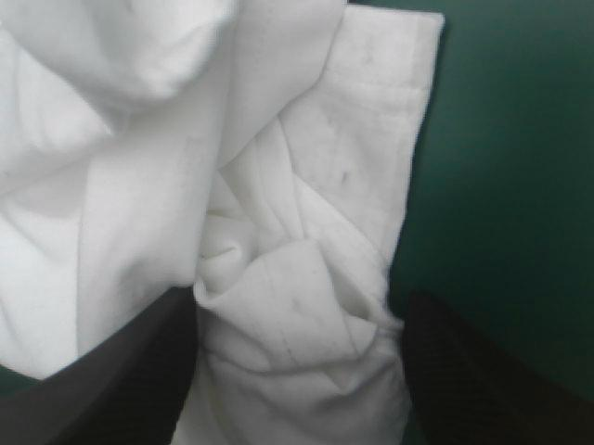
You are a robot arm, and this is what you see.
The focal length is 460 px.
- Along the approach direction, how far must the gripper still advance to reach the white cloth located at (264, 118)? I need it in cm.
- 1.4 centimetres
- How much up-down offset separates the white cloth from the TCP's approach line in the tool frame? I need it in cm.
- up 5.2 centimetres
